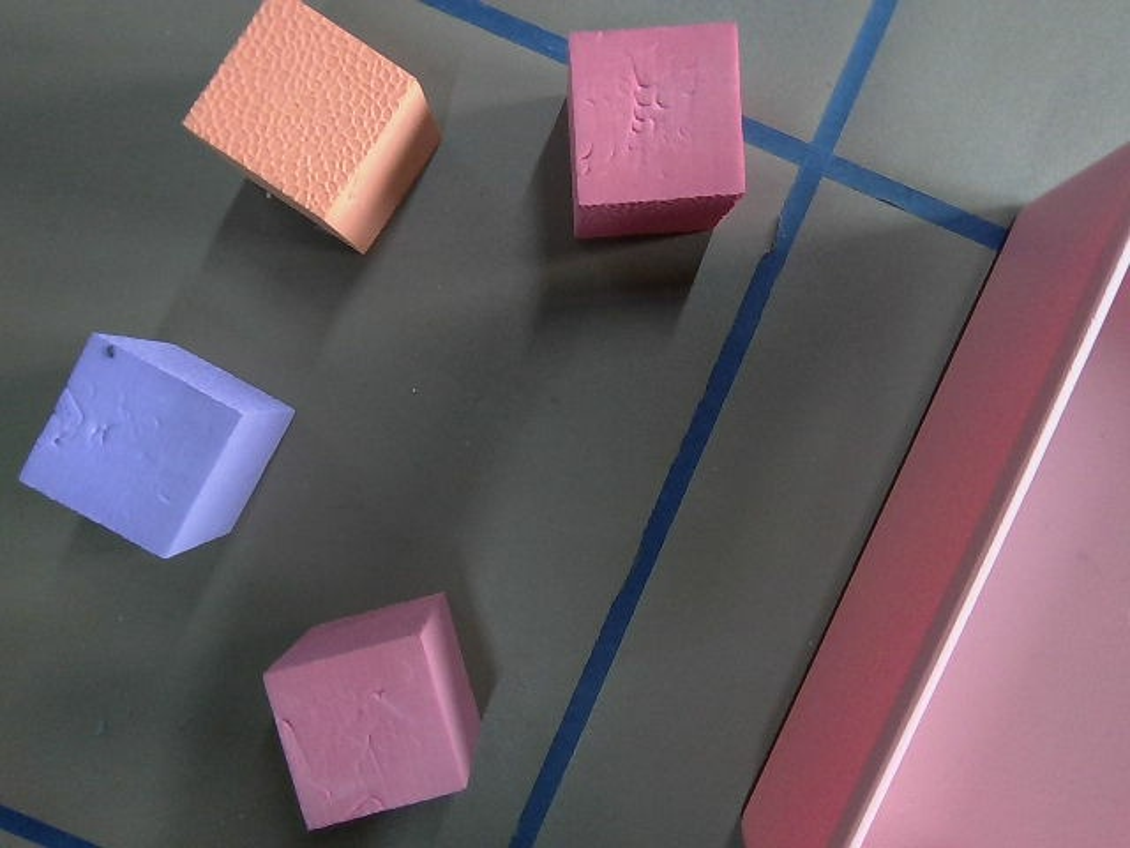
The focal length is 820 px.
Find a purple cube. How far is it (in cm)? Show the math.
Position in the image: (154, 446)
Edges: (62, 394), (250, 495)
Size in the image = √((250 − 62)² + (495 − 394)²) = 213 px
Real size ≈ 7.8 cm
Distance = focal length × real size / size in the image = 820 × 7.8 / 213 = 30.0 cm
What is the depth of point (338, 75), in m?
0.284
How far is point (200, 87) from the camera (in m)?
0.341
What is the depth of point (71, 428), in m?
0.286
